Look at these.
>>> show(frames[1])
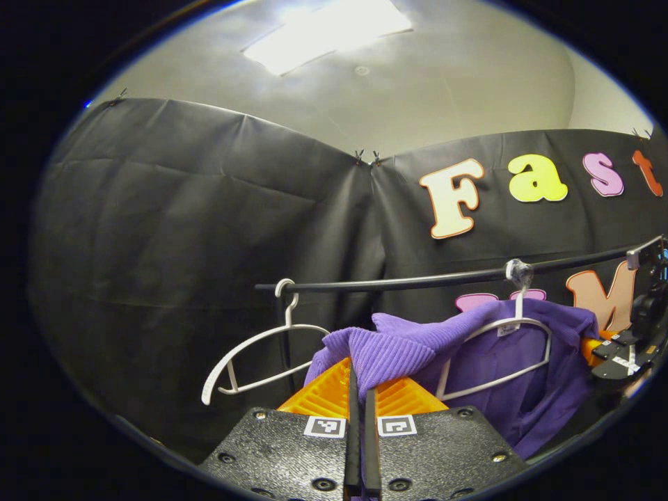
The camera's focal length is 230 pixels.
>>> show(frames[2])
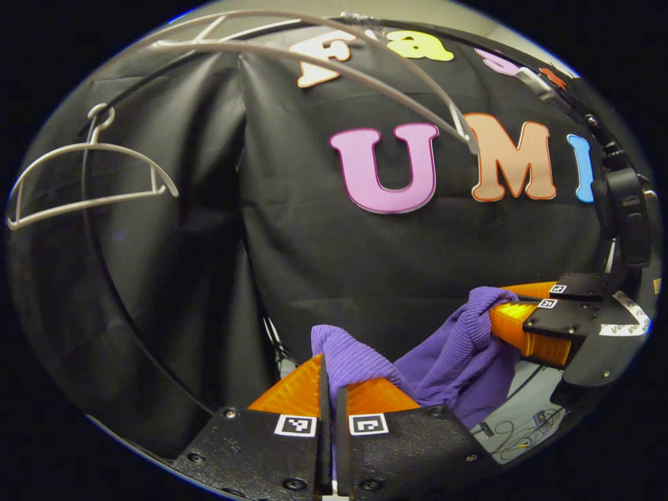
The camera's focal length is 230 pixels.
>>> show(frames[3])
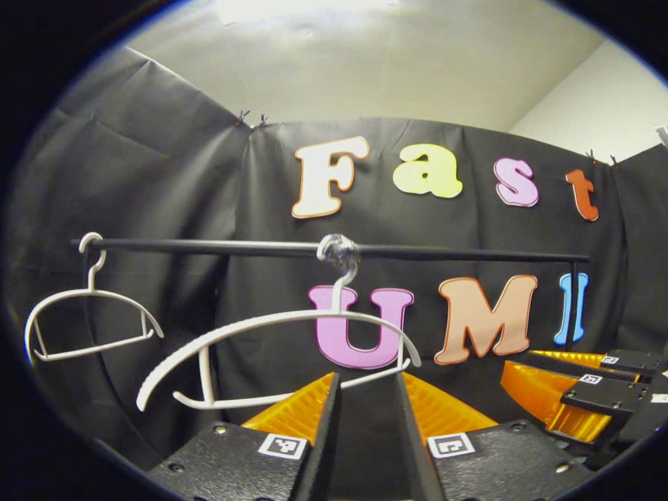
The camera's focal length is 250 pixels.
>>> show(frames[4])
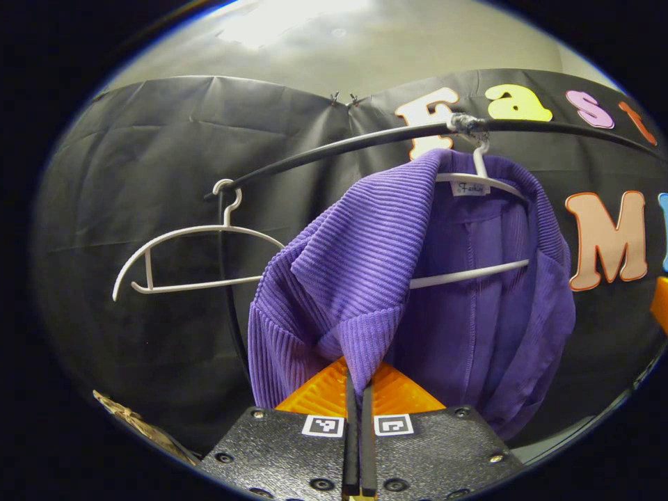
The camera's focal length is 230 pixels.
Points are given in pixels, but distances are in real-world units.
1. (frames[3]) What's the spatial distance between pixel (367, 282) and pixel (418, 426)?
~60.0 cm
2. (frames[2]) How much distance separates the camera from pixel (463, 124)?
About 15.2 cm from the camera.
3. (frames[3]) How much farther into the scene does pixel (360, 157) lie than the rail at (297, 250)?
Approximately 55.2 cm.
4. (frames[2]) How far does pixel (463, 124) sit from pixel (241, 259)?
Roughly 68.1 cm in a straight line.
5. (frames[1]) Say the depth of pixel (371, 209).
The camera is 95.9 cm from pixel (371, 209).
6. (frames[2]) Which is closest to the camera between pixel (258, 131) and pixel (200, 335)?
Should be pixel (200, 335).
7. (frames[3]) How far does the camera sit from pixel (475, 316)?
The depth is 56.3 cm.
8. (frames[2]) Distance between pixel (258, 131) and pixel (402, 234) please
59.1 cm or so.
